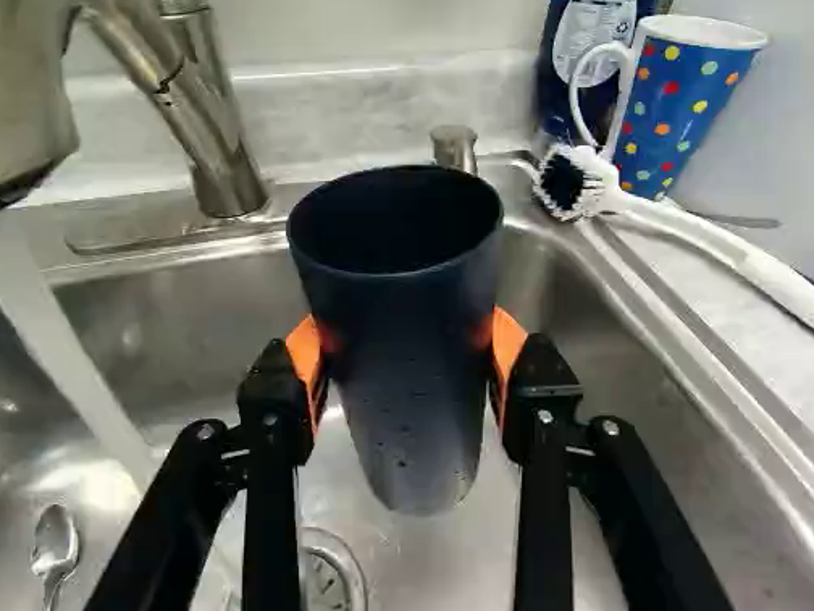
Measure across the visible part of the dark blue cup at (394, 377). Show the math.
Physical size ≈ 16.5 cm
Opposite edges: (394, 167), (394, 508)
Size in pixels = 508 - 167 = 341 px
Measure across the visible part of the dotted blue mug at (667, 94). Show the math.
Physical size ≈ 10.8 cm
Opposite edges: (596, 47), (711, 123)
Size in pixels = √((711 - 596)² + (123 - 47)²) = 138 px
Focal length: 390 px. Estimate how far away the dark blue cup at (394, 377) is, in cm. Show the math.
Depth = focal length × physical size / size in pixels = 390 × 16.5 / 341 = 18.9 cm
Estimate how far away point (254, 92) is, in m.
0.36
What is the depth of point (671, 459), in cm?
24.8
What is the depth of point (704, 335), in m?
0.26
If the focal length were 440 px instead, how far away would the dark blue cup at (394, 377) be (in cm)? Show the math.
Depth = focal length × physical size / size in pixels = 440 × 16.5 / 341 = 21.3 cm
